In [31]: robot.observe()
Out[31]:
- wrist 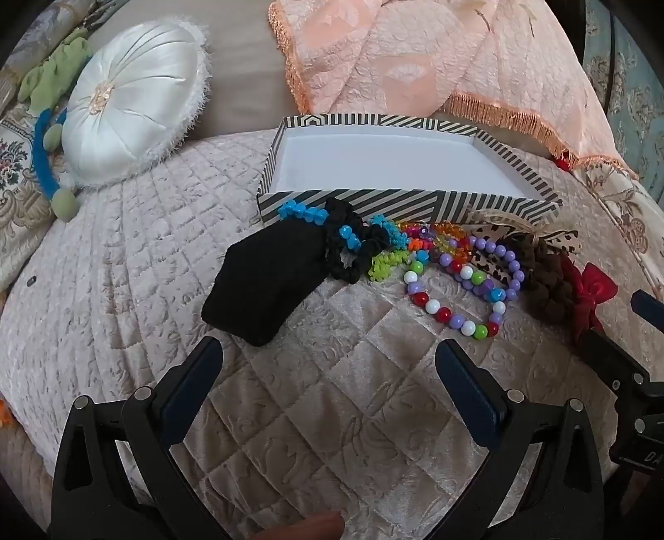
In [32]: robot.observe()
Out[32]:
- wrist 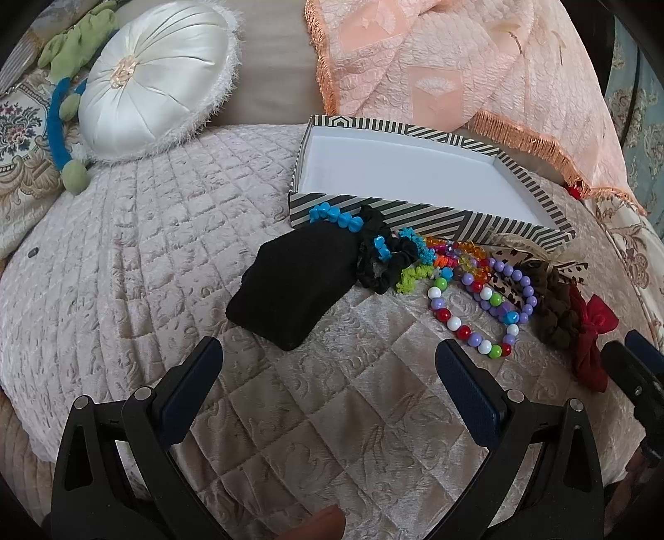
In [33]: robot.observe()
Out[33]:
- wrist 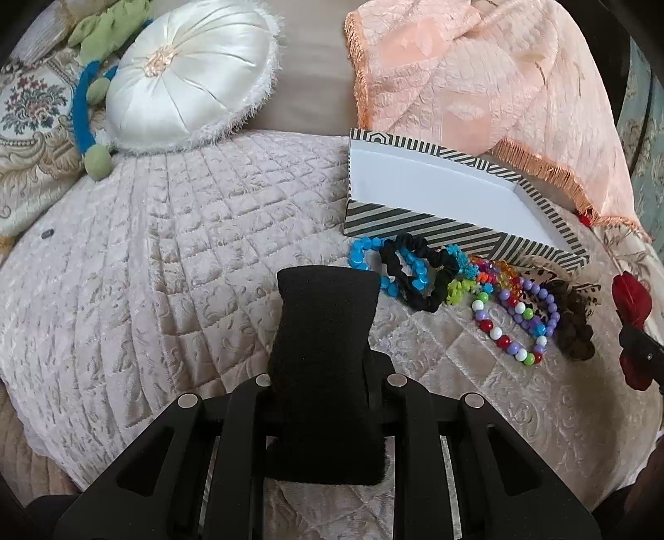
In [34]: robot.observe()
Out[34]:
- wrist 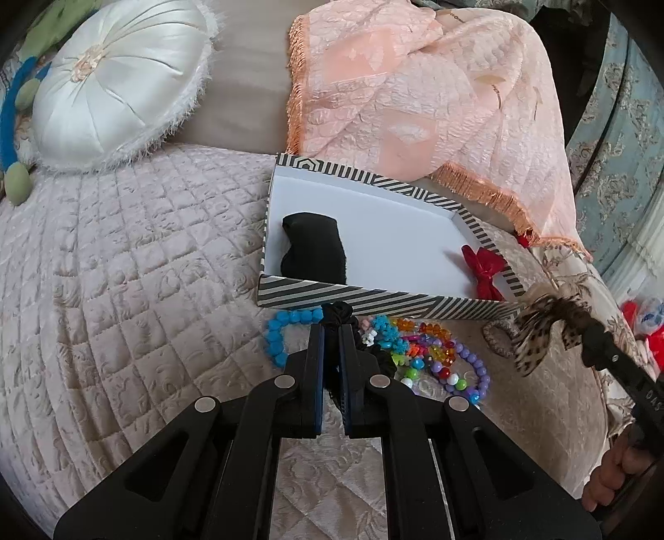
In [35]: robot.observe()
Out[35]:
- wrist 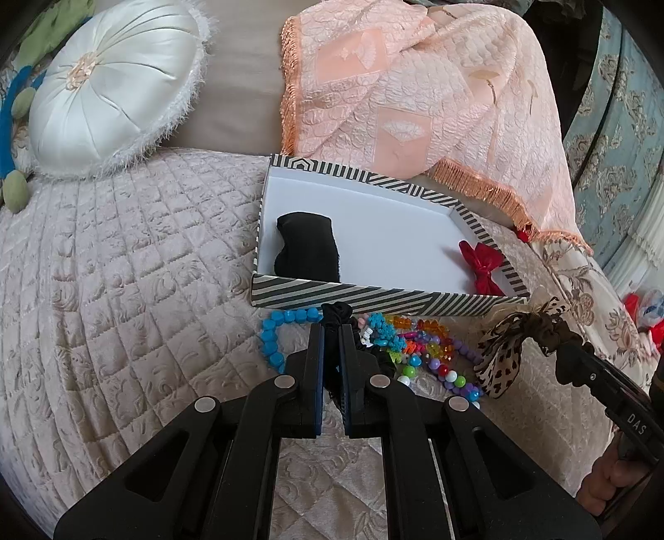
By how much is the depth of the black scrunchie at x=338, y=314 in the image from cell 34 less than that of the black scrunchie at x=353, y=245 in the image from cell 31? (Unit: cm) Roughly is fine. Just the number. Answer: 3
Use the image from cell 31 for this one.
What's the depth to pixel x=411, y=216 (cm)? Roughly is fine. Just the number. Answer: 21
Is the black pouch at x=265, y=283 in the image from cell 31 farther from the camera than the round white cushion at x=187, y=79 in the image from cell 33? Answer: No
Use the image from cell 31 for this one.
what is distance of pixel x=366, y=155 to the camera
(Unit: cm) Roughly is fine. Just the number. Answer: 30
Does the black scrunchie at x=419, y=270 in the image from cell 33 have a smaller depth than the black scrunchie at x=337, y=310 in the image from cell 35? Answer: No
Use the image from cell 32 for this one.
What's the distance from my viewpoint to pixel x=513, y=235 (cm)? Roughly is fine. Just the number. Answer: 18
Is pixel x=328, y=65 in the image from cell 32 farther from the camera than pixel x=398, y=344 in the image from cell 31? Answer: Yes
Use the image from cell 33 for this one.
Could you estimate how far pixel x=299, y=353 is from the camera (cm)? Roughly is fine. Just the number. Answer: 9
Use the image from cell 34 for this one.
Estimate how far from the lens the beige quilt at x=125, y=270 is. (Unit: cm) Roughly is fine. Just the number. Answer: 17
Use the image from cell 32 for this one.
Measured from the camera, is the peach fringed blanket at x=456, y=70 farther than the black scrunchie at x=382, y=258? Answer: Yes
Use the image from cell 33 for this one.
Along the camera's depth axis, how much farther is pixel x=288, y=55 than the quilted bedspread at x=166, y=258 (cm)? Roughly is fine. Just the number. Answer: 20
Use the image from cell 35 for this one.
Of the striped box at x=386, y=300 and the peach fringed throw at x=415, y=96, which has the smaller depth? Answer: striped box
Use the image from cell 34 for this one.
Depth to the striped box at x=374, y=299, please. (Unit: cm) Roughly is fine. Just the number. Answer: 19
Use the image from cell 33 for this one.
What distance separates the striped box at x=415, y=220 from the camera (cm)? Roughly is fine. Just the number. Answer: 20
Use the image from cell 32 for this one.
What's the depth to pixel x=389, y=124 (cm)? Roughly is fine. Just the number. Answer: 34
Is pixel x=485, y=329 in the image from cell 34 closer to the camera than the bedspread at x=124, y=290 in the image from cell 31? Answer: No
